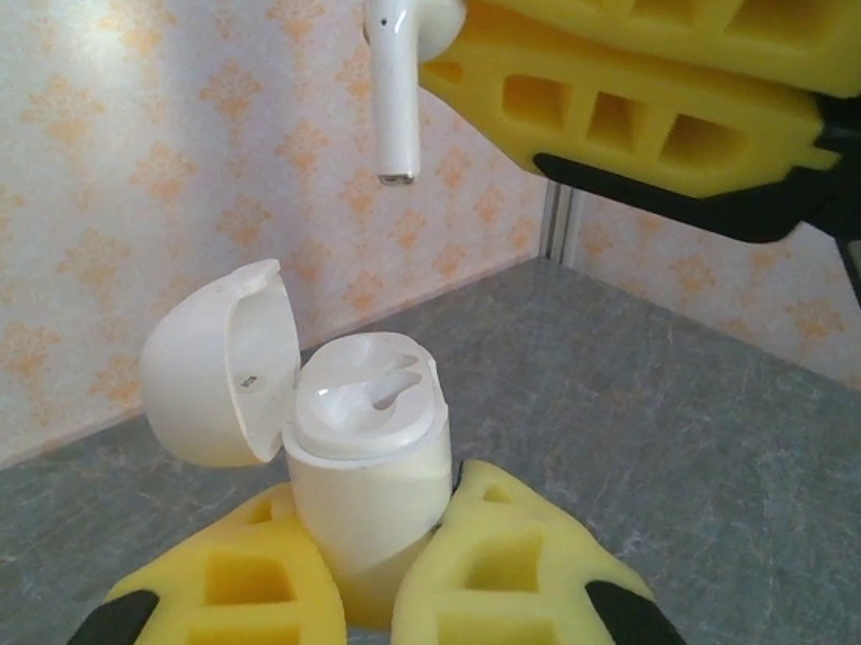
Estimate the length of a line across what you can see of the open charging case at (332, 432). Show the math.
Actual size ≈ 4.1 cm
Opposite edges: (187, 297), (433, 527)
Size in the image = √((433 − 187)² + (527 − 297)²) = 337 px
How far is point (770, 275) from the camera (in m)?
0.710
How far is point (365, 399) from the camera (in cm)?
8.1
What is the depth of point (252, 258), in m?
0.627
